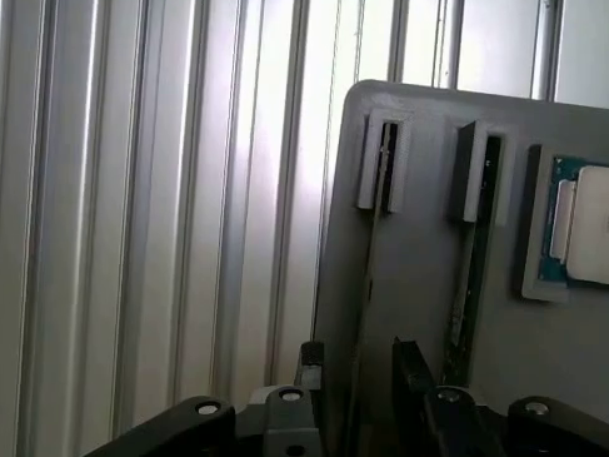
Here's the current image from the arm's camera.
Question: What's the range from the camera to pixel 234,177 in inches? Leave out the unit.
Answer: 7.9

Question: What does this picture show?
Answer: A black robot gripper is over a grey holder with thin boards and a chip in its slots, resting on a ribbed metal surface.

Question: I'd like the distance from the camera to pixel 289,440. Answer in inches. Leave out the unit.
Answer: 3.5

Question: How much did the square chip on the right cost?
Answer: The photo doesn't show its price, so I can't tell.

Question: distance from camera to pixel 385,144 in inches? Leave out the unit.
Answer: 6.5

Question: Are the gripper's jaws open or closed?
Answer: Open.

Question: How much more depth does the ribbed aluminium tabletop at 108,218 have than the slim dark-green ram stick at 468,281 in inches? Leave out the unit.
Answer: 1.0

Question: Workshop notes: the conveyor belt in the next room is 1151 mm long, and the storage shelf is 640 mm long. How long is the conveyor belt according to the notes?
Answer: The notes say the conveyor belt is 1151 mm long.

